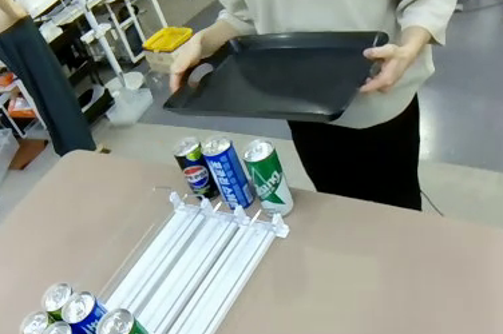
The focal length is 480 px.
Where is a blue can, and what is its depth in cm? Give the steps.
Pixel: (218, 150)
Edges: (213, 138), (242, 206)
Apparent size = √((242 − 213)² + (206 − 138)²) = 74 px
Physical size ≈ 12.8 cm
Distance from the camera = focal length × physical size / apparent size = 480 × 12.8 / 74 = 83.0 cm
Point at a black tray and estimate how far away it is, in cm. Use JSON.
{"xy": [286, 76], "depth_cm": 81.2}
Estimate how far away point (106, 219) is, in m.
0.94
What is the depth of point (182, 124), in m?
2.83
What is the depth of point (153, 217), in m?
0.90
